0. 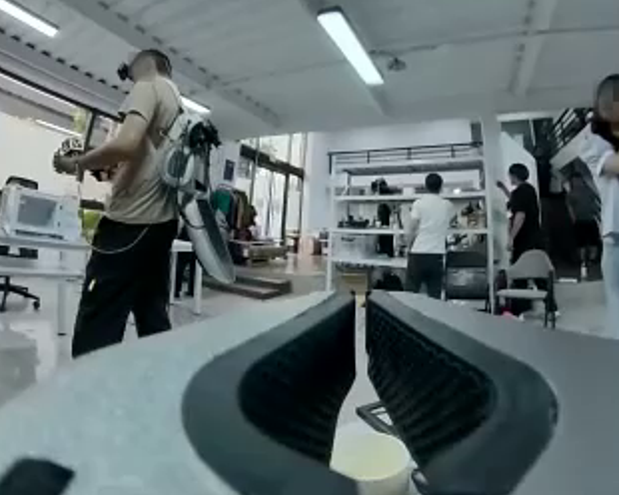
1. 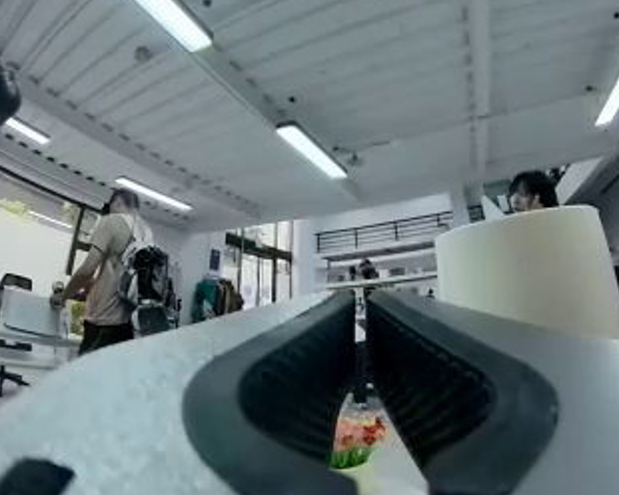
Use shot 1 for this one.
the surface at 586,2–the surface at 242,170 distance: 14.2 feet
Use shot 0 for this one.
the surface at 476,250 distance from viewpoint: 11.1 feet
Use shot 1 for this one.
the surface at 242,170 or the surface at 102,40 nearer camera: The surface at 102,40
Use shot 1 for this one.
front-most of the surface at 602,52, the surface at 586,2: The surface at 586,2
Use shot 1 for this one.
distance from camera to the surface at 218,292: 22.4 feet
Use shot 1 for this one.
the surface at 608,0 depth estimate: 3.6 feet
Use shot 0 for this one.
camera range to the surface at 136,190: 4.0 feet
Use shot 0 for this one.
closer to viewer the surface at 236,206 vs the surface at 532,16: The surface at 532,16
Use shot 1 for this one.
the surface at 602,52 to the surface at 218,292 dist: 24.7 feet
